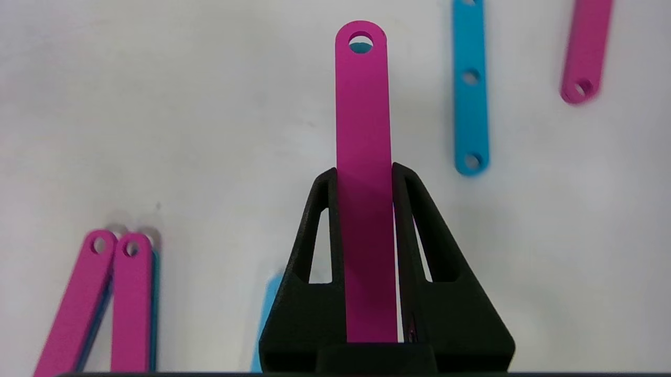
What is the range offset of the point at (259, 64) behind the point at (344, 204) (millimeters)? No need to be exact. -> 86 mm.
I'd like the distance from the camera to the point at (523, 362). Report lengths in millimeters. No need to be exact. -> 177 mm.
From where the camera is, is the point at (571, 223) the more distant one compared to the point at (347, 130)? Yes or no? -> Yes.
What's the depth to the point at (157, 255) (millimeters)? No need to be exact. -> 200 mm.
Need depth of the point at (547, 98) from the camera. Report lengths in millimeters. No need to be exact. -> 198 mm.
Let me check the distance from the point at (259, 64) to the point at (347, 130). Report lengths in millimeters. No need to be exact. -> 114 mm.
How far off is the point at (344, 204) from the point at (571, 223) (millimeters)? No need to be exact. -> 139 mm.
